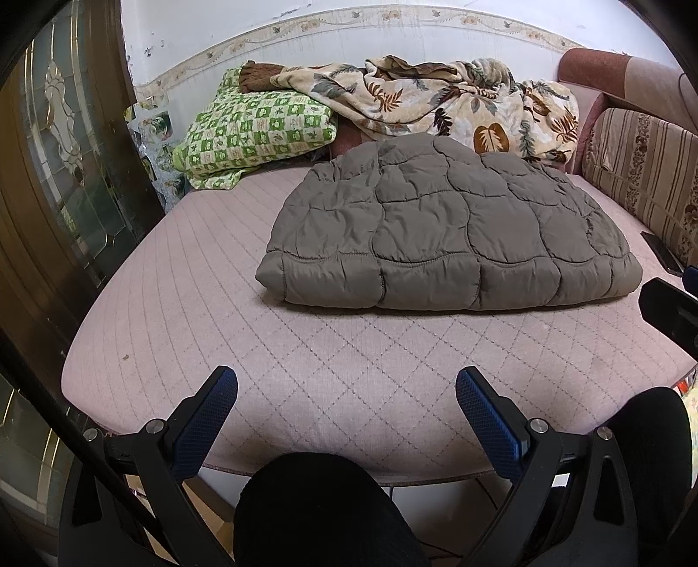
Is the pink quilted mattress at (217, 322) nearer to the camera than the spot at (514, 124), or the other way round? The pink quilted mattress at (217, 322)
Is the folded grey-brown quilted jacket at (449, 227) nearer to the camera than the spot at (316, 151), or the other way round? The folded grey-brown quilted jacket at (449, 227)
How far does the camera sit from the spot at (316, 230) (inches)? Approximately 11.3 in
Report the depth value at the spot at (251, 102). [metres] Approximately 0.601 m
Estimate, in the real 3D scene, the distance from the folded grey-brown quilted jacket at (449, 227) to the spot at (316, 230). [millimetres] Approximately 142 mm
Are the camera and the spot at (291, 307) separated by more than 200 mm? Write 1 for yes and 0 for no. 1
